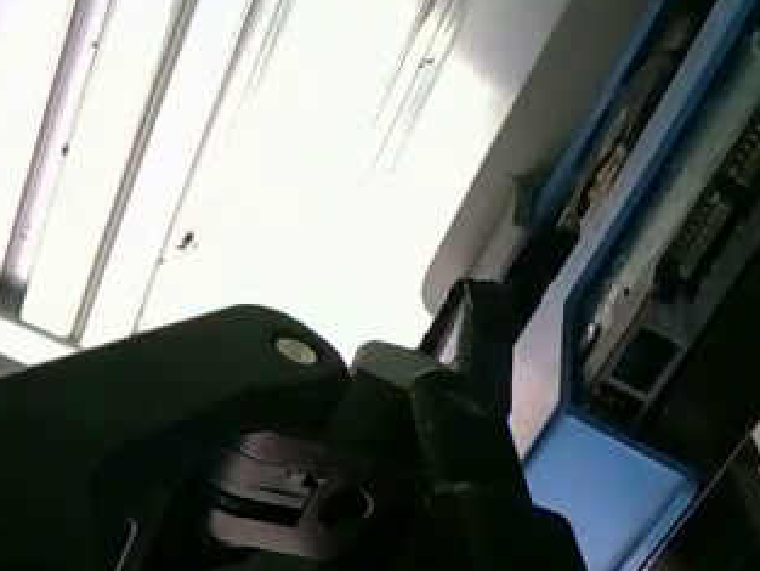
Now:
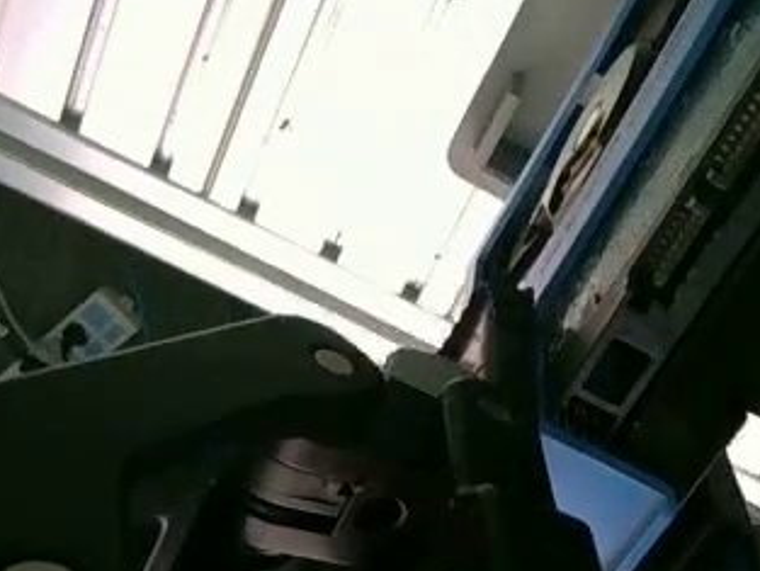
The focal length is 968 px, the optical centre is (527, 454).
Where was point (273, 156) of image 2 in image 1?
[171, 278]
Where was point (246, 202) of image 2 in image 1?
hidden
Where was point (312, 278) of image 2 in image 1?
hidden
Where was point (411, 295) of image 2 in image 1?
hidden
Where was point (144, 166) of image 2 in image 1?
out of view
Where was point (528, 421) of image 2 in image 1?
moved
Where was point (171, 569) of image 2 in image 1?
on the gripper
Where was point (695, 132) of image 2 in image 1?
moved
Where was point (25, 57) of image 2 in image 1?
out of view
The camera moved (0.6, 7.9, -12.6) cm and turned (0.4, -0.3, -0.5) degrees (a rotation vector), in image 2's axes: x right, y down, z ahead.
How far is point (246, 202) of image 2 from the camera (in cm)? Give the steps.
Same point in image 1: hidden, so can't triangulate
Depth by eye ≈ 42.3 cm
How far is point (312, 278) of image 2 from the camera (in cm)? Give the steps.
Same point in image 1: hidden, so can't triangulate
Depth by eye ≈ 43.6 cm
